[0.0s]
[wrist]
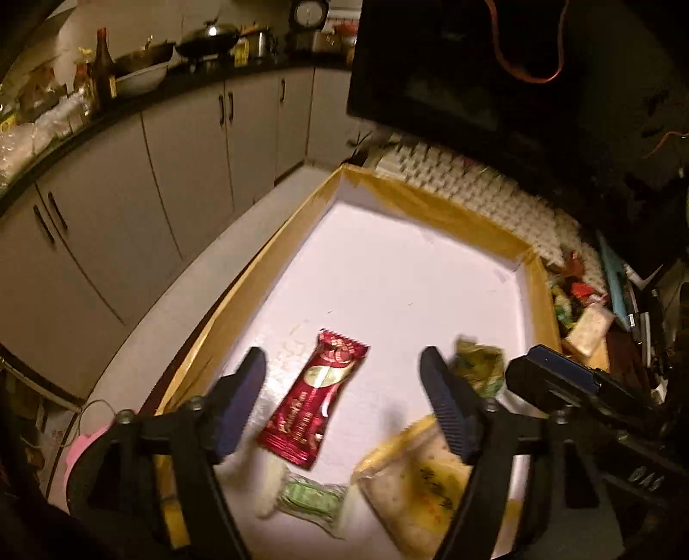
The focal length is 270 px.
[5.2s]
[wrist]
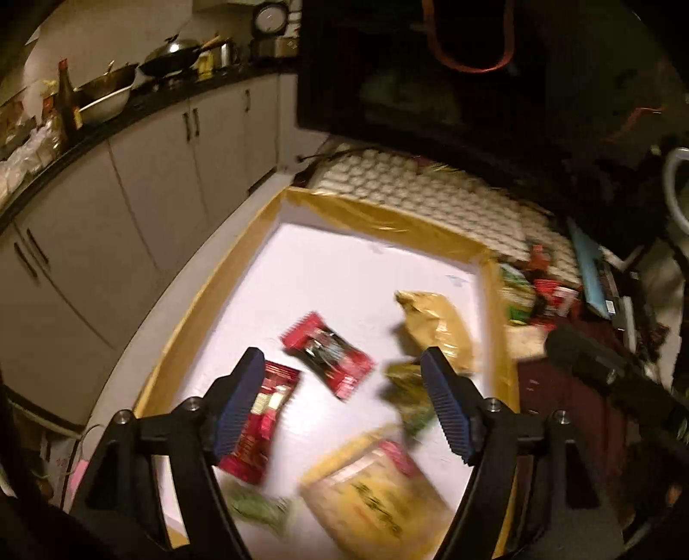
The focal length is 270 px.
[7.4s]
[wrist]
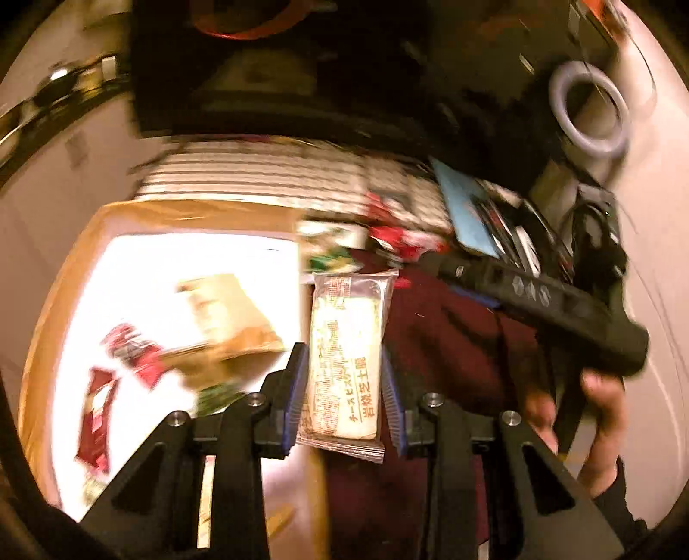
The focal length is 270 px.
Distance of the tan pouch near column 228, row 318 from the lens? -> about 168 millimetres
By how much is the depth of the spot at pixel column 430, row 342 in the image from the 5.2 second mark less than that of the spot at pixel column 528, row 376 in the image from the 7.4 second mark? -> 42 millimetres
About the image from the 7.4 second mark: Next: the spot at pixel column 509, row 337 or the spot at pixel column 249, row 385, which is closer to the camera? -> the spot at pixel column 249, row 385
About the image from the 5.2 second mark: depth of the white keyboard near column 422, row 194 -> about 307 millimetres
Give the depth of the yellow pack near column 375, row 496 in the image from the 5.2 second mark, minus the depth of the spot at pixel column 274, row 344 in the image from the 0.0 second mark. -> -51 millimetres
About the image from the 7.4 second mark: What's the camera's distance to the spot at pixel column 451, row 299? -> about 265 millimetres
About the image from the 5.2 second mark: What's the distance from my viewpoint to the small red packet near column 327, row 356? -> about 179 millimetres
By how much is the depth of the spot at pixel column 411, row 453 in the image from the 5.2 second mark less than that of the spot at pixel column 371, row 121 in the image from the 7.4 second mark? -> 166 millimetres
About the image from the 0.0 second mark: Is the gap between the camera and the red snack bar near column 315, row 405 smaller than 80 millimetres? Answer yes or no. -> no
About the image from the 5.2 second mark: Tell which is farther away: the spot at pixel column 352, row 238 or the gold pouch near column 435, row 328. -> the spot at pixel column 352, row 238
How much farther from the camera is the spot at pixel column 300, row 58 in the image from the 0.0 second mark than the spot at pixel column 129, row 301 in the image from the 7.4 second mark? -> 915 millimetres
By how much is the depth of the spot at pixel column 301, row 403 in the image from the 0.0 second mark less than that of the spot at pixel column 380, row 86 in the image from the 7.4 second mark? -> 132 millimetres
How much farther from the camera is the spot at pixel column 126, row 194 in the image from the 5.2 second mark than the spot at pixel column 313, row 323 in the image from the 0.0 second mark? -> 437 millimetres
